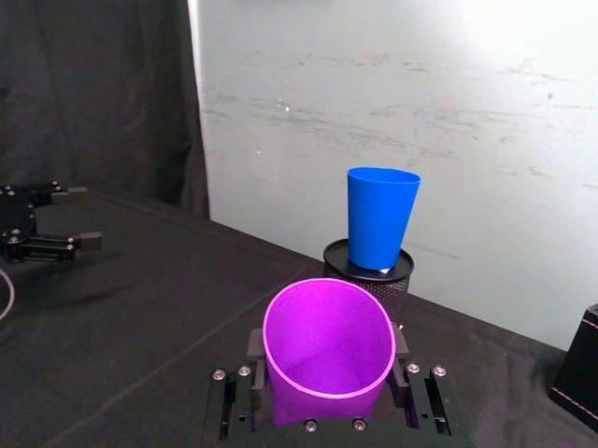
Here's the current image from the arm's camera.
Exceeds 11 cm in width: the blue cup at (383, 193)? (yes/no)
=> No.
What's the range from the camera to the purple cup at (329, 335)? A rough figure will do. Tell me briefly.
=> Maybe 17 cm.
what length is the blue cup at (383, 193)
A rough figure will do. Tell me briefly.
=> 9 cm.
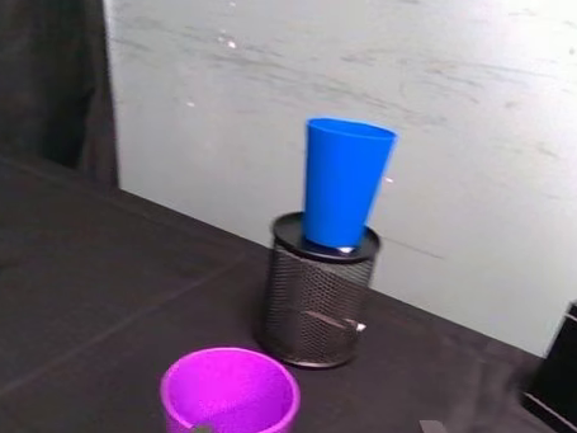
What's the range from the camera to the purple cup at (236, 391)? A rough figure will do. Tell me briefly.
=> Maybe 27 cm.
